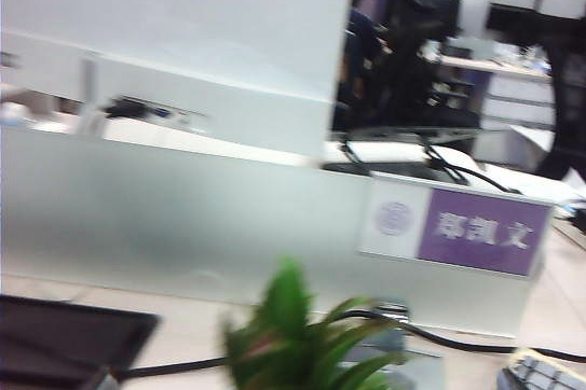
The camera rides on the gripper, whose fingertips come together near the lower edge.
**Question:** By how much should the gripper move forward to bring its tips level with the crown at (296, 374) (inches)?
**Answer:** Approximately 2.0 in.

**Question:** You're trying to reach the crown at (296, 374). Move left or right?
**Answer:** Left.

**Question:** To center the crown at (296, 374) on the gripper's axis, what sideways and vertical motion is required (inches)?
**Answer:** 0.5 in left; 2.7 in down.

